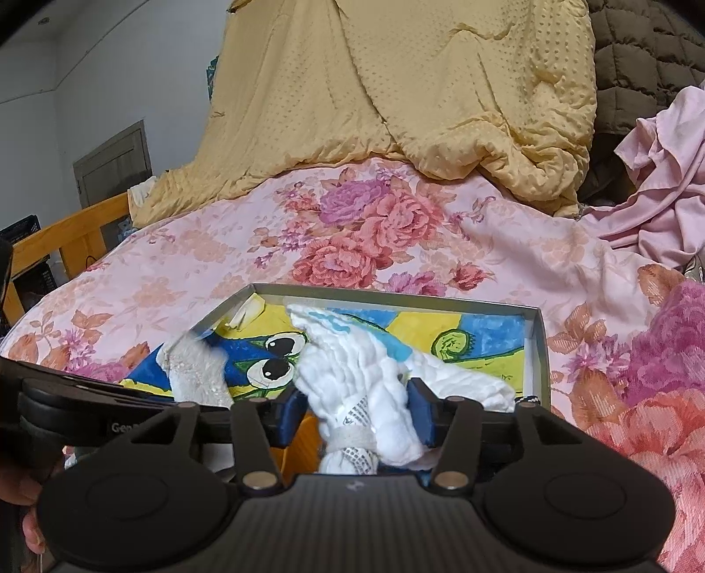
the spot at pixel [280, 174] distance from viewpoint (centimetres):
66.7
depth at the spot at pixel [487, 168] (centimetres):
47.4
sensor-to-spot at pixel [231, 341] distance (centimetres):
36.5
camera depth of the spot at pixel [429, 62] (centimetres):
63.0
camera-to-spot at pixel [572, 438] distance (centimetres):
6.5
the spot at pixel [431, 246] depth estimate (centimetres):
42.9
